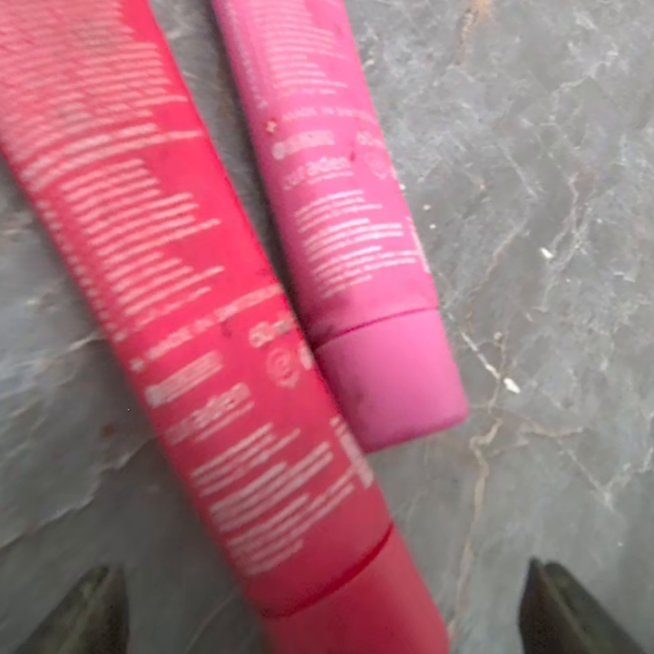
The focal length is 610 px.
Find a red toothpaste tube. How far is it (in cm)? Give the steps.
Location: (46, 34)
Endpoints: (120, 364), (275, 277)
Size in the image = √((275 − 120)² + (364 − 277)²) = 178 px
True size ≈ 3.2 cm
Distance = focal length × true size ÷ size in the image = 610 × 3.2 ÷ 178 = 11.0 cm
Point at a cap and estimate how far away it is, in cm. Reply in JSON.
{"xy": [360, 650], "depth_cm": 9.9}
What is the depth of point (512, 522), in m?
0.159
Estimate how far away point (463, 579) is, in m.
0.146
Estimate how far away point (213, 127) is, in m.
0.146
